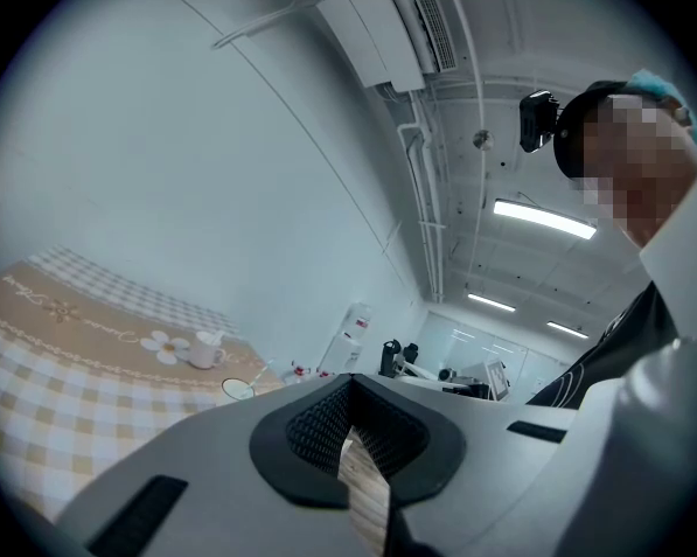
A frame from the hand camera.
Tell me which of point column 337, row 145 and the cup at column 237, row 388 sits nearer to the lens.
The cup at column 237, row 388.

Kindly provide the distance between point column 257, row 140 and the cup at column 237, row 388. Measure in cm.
126.9 centimetres.

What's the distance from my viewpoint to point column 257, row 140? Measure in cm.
86.9 centimetres.

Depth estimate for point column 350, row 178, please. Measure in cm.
158.8 centimetres.

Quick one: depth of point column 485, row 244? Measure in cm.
323.3 centimetres.

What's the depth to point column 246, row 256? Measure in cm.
104.8 centimetres.

